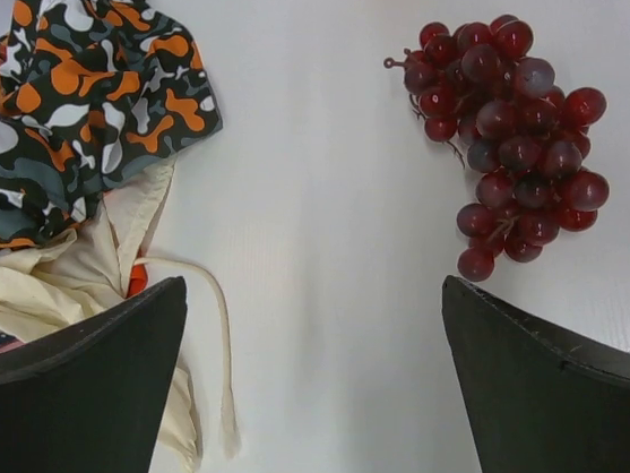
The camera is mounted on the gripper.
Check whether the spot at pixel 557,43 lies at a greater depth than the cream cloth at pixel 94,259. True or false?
False
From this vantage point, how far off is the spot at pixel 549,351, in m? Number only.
0.084
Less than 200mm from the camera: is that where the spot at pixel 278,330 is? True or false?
False
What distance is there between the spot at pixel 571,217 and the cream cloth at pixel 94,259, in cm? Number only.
39.5
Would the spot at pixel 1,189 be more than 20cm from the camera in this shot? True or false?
True
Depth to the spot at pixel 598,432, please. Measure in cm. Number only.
6.6
